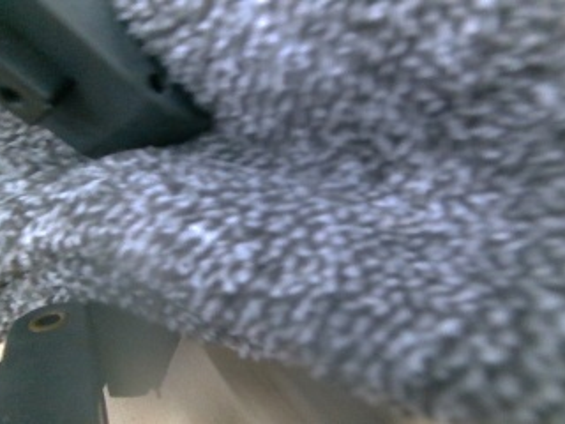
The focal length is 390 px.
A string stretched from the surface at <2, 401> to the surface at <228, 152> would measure 4.5 cm.
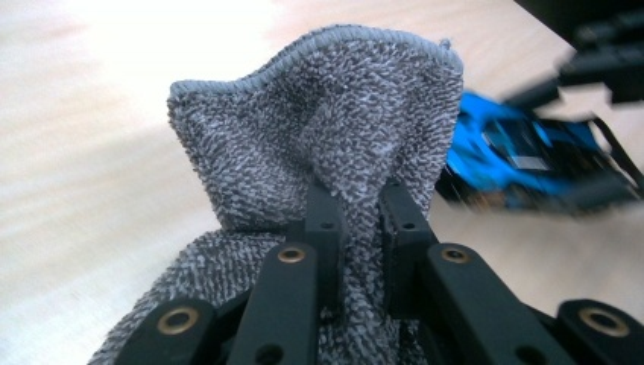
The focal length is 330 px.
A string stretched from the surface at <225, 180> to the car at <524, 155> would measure 15.9 cm.
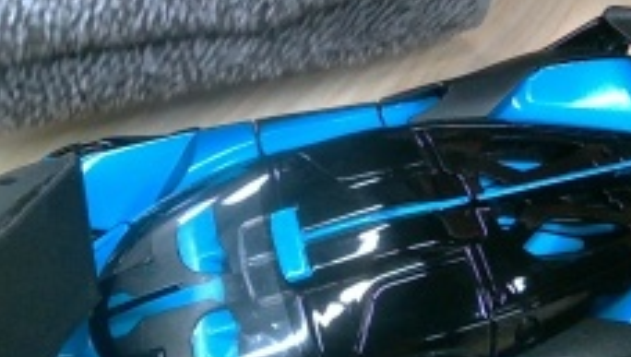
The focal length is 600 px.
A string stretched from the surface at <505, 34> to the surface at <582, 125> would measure 5.7 cm.
